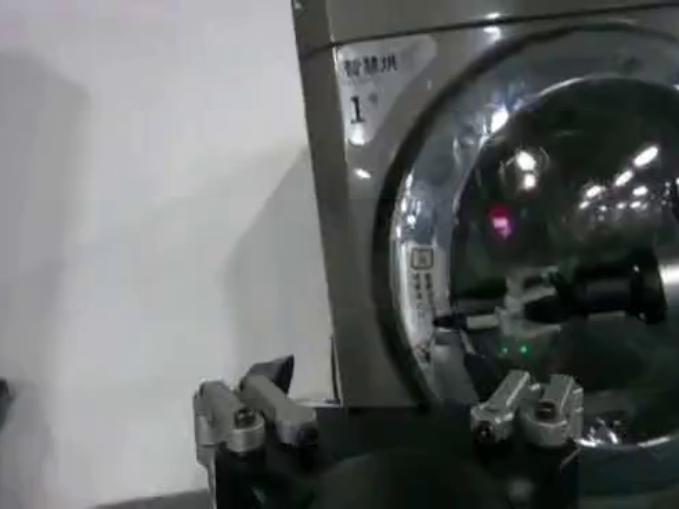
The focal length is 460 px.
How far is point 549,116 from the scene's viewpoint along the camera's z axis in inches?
22.57

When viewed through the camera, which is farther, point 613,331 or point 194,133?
point 194,133

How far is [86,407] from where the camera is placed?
112.9cm

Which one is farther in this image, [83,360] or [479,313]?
[83,360]

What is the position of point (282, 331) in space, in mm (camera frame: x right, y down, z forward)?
(-141, 194, 1163)

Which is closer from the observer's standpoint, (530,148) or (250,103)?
(530,148)

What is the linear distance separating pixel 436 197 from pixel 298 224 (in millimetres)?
668

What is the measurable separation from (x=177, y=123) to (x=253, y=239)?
355mm

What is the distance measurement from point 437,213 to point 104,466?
105.4cm

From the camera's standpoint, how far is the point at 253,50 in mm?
1212

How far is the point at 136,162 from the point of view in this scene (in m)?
1.178

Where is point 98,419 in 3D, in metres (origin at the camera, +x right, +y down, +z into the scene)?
(-0.582, 0.402, 1.128)

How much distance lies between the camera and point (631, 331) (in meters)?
0.582

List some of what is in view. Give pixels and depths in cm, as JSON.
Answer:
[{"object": "dryer door", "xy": [584, 249], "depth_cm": 58.5}]

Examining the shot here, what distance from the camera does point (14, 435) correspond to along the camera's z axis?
1.115 meters

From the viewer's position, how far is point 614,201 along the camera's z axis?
1.937ft

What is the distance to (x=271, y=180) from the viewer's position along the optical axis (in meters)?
1.184

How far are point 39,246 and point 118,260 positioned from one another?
0.636ft
